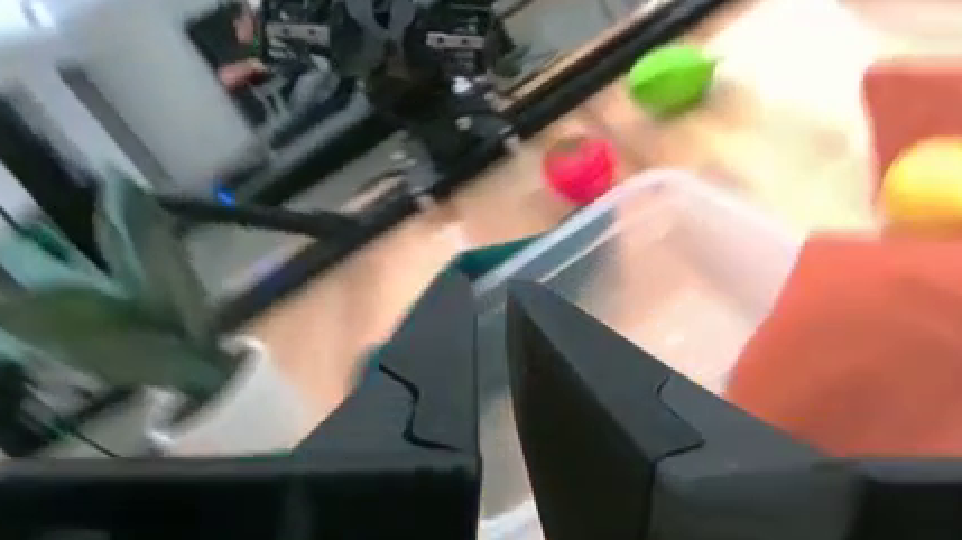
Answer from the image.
How far off are the gripper fingertips from the yellow lemon? Give it in centimetres. A rough figure will do. -> 28cm.
How far off are the gripper fingertips from the orange cloth at (940, 348)? Give it in centimetres. A rough figure will do. -> 17cm.
